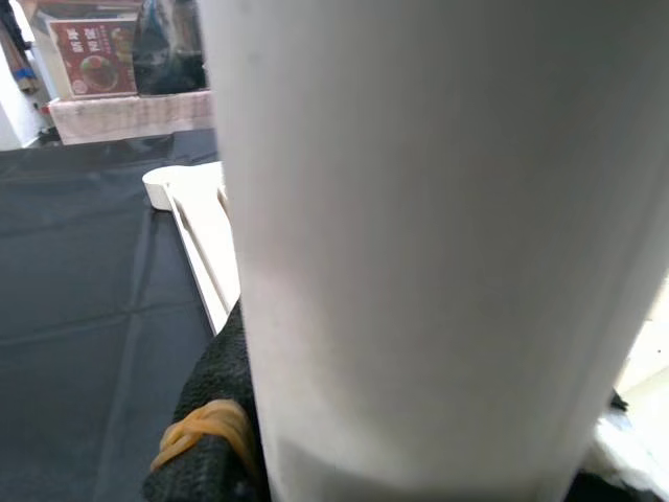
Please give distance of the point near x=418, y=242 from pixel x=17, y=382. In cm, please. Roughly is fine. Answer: Around 34 cm, point to point.
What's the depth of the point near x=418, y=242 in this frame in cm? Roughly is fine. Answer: Depth: 5 cm.
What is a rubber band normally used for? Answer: A rubber band is normally used to hold items together or keep something secured in place.
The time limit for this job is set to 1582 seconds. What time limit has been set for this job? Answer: 1582 seconds
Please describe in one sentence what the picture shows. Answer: A large, pale, smooth object fills much of the close-up view, with a dark fabric-like surface, a white item, a tan band around dark textured material, and a red box in the background.
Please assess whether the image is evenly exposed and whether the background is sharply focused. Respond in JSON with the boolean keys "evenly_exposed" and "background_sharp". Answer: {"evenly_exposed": false, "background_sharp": false}
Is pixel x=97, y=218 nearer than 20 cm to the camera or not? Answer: no
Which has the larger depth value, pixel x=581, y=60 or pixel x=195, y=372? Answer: Pixel x=195, y=372 lies farther out.
